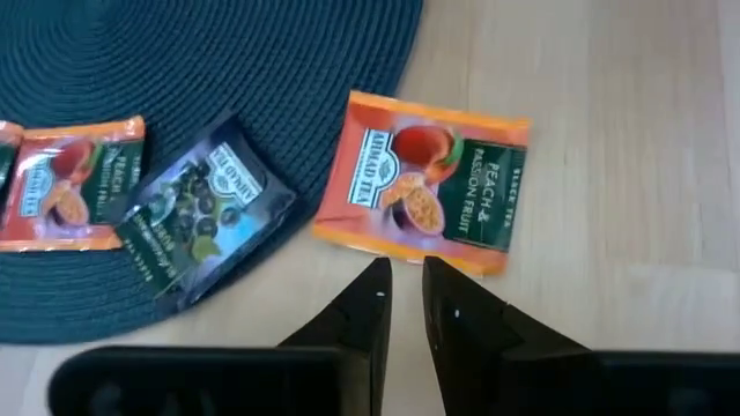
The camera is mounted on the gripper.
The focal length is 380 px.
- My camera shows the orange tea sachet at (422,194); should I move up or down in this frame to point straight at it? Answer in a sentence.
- To be aimed dead at the orange tea sachet at (422,194), I should move in my camera view up.
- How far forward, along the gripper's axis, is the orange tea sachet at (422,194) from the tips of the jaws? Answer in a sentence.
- The remaining forward travel before the fingers are even with the orange tea sachet at (422,194) is 47 millimeters.
